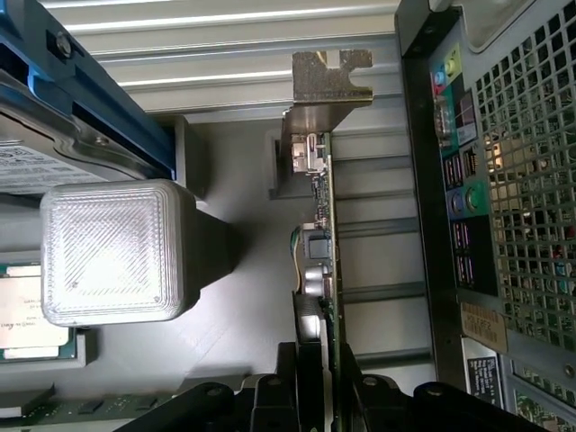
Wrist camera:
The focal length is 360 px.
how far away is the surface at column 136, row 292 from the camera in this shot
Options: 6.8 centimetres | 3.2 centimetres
6.8 centimetres
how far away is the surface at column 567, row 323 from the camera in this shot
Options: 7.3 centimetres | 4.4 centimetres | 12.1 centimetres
12.1 centimetres
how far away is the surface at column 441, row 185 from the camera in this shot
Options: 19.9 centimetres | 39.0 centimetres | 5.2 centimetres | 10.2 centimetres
19.9 centimetres
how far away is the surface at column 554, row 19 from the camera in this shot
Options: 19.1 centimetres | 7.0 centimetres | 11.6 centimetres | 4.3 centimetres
11.6 centimetres
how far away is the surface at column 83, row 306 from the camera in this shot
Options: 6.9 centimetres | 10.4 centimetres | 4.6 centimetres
6.9 centimetres
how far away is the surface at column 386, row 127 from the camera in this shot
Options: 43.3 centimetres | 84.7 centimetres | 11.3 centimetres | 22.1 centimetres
22.1 centimetres
